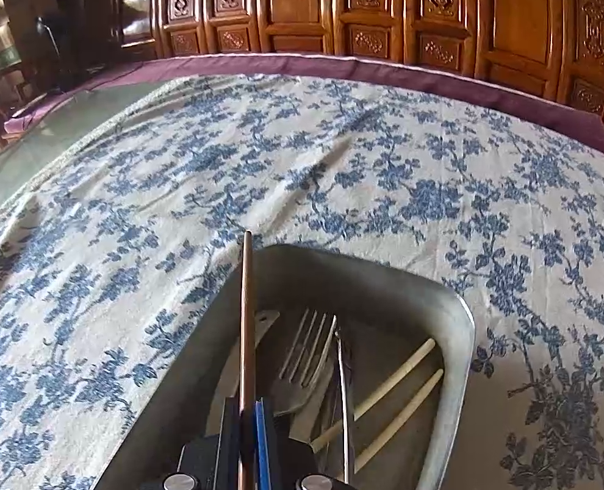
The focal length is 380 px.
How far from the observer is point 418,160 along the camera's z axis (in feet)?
1.201

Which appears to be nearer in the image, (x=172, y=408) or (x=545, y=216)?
(x=172, y=408)

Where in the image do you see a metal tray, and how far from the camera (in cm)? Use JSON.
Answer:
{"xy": [457, 358], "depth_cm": 16.7}

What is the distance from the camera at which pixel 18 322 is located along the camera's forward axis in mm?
236

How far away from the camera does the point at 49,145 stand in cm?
51.1

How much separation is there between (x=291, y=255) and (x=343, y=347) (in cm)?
5.8

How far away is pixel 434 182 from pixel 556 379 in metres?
0.205

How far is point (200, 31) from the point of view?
48.72 inches

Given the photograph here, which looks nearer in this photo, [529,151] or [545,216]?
[545,216]

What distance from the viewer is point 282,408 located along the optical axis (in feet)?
0.569

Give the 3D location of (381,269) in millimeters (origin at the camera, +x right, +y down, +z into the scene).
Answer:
(40, 11, 187)

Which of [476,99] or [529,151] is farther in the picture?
[476,99]

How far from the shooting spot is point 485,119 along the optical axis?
459 millimetres

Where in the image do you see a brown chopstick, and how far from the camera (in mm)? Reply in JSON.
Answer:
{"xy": [245, 347], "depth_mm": 137}

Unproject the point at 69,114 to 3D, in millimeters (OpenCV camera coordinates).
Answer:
(-446, -289, 621)

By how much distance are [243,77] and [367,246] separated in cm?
44.7

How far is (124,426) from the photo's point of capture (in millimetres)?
176

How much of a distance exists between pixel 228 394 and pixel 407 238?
178 mm

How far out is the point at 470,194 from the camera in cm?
32.3
